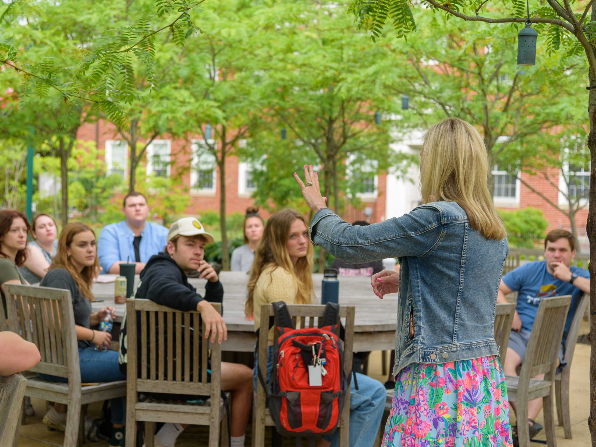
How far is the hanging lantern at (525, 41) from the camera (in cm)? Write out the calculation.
Edges: (528, 18), (526, 65)
Actual size ≈ 21.8 cm
Size in pixels = √((528 − 526)² + (65 − 18)²) = 47 px
Focal length ≈ 630 px
Depth = focal length × actual size ÷ size in pixels = 630 × 21.8 ÷ 47 = 292.2 cm
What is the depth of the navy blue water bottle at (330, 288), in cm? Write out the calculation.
Edges: (330, 268), (329, 302)
Actual size ≈ 21.3 cm
Size in pixels = √((330 − 329)² + (302 − 268)²) = 34 px
Depth = focal length × actual size ÷ size in pixels = 630 × 21.3 ÷ 34 = 394.7 cm
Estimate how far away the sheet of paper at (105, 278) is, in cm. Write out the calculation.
Edges: (93, 280), (119, 275)
Actual size ≈ 23.1 cm
Size in pixels = √((119 − 93)² + (280 − 275)²) = 26 px
Depth = focal length × actual size ÷ size in pixels = 630 × 23.1 ÷ 26 = 559.7 cm
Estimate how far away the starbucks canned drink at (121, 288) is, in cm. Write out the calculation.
Edges: (120, 275), (120, 303)
Actual size ≈ 19.7 cm
Size in pixels = 303 − 275 = 28 px
Depth = focal length × actual size ÷ size in pixels = 630 × 19.7 ÷ 28 = 443.2 cm
